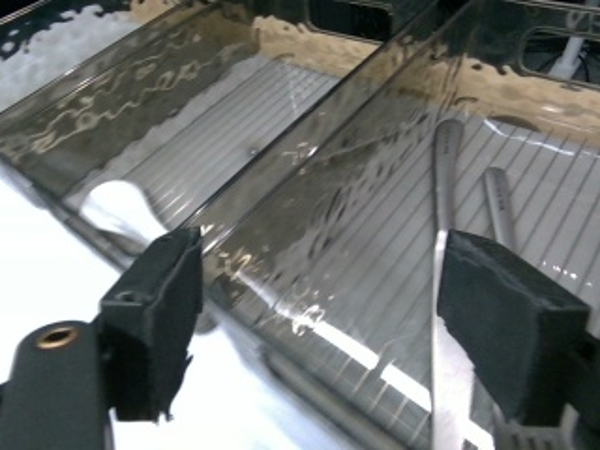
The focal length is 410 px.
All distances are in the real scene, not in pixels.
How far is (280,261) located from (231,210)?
3.8 centimetres

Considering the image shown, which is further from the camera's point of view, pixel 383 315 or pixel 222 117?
pixel 222 117

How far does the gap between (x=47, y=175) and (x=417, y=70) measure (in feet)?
0.856

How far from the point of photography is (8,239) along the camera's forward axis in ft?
0.921

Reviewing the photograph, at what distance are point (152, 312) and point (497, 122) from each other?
0.294 meters

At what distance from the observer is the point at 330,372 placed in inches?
7.70

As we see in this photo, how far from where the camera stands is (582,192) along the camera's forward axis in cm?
24.7

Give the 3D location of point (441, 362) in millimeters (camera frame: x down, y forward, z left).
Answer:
(64, 192, -66)

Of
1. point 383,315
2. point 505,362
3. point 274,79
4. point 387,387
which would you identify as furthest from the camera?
point 274,79

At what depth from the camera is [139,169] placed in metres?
0.309

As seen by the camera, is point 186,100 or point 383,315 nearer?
point 383,315

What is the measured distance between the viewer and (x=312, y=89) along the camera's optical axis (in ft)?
1.152

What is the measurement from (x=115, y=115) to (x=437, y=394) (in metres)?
0.284

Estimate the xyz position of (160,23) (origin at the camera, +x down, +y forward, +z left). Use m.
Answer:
(-0.155, 0.307, 0.107)

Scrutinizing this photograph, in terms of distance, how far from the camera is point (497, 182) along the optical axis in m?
0.257

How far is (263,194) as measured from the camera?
0.198 meters

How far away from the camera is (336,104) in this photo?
22.4 cm
